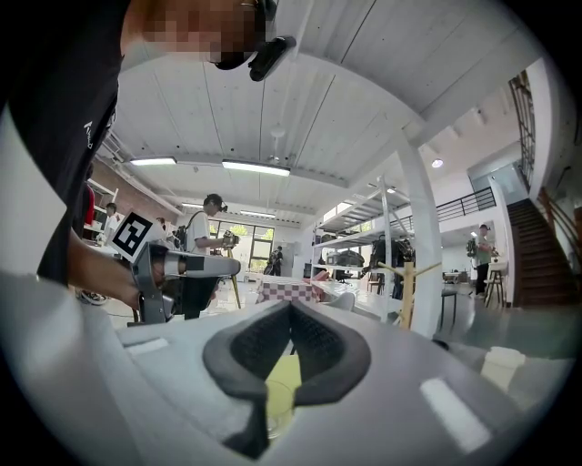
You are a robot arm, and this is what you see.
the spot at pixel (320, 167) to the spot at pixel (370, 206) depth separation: 99 centimeters
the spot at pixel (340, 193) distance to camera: 358 centimeters
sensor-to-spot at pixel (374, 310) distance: 126 centimeters
